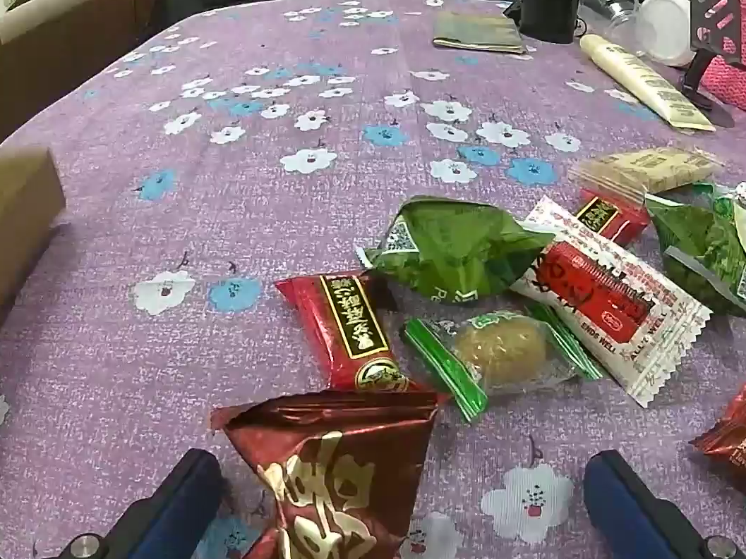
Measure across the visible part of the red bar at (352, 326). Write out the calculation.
True size ≈ 2.0 cm
Endpoints: (313, 348), (375, 314)
Apparent size = √((375 − 313)² + (348 − 314)²) = 71 px
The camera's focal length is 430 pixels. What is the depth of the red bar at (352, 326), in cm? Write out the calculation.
Distance from the camera = focal length × true size ÷ apparent size = 430 × 2.0 ÷ 71 = 12.1 cm
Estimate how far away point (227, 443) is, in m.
0.11
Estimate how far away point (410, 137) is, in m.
0.20
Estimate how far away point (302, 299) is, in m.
0.13
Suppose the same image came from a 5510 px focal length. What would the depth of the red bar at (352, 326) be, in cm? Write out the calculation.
Distance from the camera = focal length × true size ÷ apparent size = 5510 × 2.0 ÷ 71 = 155.2 cm
